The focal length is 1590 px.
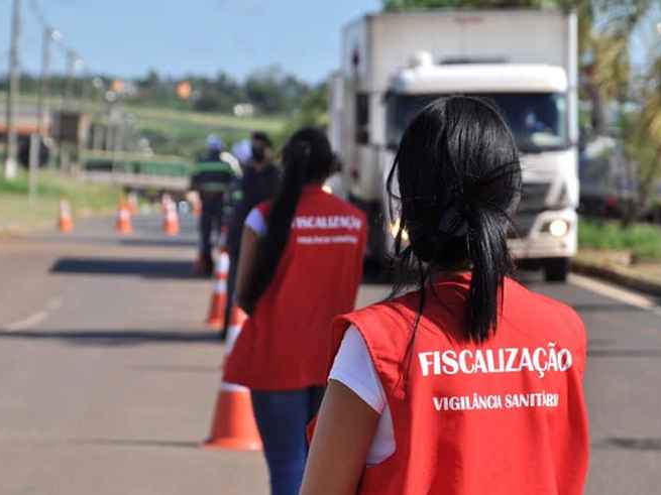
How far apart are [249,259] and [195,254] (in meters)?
23.1

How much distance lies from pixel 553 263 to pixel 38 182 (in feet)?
159

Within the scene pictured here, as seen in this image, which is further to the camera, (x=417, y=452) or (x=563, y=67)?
(x=563, y=67)

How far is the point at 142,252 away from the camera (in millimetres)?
29158

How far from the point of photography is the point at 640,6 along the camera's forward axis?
26.1 metres

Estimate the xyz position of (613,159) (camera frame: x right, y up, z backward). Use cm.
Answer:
(830, 258, -4700)

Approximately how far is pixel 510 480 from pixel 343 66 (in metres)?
22.4

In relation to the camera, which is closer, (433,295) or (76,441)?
(433,295)

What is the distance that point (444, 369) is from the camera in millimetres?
2806

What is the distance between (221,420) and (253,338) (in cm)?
326

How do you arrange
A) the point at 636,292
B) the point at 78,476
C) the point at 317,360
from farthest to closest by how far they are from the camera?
the point at 636,292 > the point at 78,476 > the point at 317,360

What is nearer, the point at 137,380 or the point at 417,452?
the point at 417,452

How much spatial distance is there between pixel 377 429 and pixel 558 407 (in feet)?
1.20

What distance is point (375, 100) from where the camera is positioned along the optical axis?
2195 centimetres

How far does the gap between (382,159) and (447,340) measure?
1846 cm

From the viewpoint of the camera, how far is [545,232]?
20.5m

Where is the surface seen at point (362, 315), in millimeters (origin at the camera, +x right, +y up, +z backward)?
(57, -120, -2823)

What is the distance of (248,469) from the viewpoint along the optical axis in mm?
8646

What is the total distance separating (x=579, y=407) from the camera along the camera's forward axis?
3004mm

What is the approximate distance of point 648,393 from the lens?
11308 millimetres

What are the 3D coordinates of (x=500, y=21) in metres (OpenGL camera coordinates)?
(2.33, 3.11, -21.96)

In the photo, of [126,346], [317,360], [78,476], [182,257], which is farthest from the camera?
[182,257]

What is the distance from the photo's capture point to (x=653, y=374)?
12.3 m
